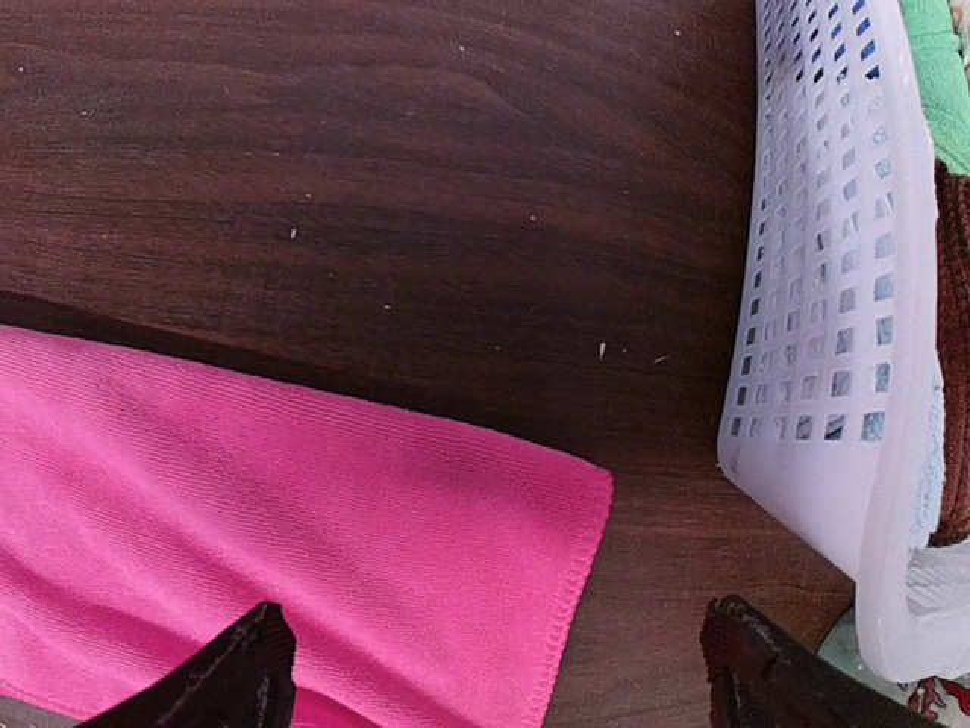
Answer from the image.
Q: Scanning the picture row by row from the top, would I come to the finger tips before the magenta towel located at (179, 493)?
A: no
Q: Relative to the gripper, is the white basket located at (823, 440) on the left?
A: no
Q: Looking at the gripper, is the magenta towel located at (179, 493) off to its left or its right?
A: left
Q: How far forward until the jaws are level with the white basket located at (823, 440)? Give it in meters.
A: around 0.027 m
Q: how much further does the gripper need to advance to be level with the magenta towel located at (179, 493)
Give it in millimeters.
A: around 37 mm
